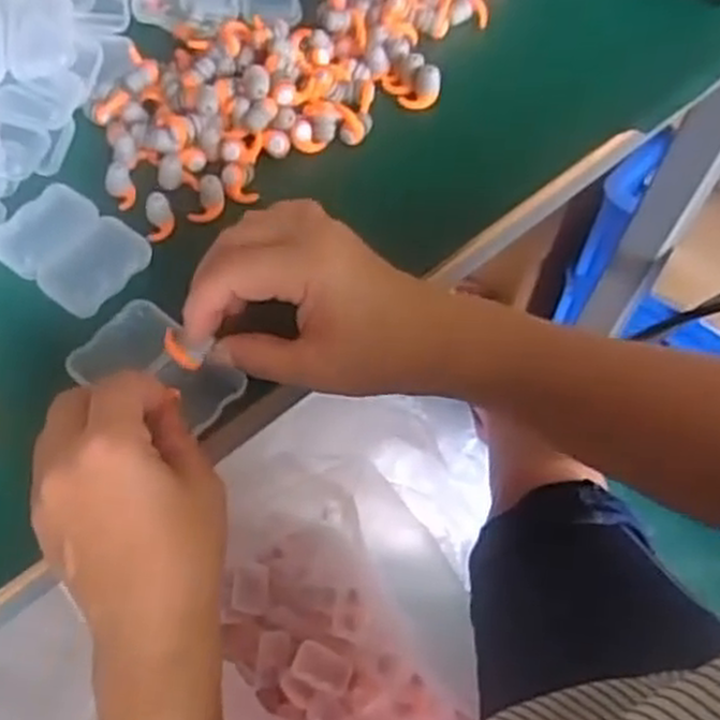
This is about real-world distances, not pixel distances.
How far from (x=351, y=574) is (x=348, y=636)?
0.198ft

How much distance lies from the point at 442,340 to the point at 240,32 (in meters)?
0.255

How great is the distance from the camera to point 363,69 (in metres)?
0.512

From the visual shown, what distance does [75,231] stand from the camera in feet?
1.391

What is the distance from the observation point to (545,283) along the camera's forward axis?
1.099 m

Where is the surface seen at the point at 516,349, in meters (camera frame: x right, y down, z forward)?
(0.063, -0.001, 0.376)

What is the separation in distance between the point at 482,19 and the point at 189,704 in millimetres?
448

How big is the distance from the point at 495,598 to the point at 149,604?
1.307ft

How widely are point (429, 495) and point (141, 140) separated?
0.641 m

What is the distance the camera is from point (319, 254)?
348 mm

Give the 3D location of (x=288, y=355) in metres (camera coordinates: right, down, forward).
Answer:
(-0.033, 0.000, 0.363)

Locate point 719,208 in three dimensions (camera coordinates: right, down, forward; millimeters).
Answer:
(355, -144, 964)

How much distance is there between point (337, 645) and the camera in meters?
0.769

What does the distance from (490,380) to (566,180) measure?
0.555ft

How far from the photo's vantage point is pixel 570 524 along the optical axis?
2.135 feet

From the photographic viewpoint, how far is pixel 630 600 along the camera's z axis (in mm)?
585

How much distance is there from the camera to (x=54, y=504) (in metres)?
0.295

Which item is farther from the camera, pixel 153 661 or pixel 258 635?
pixel 258 635

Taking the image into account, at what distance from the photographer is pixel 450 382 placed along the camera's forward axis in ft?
1.227
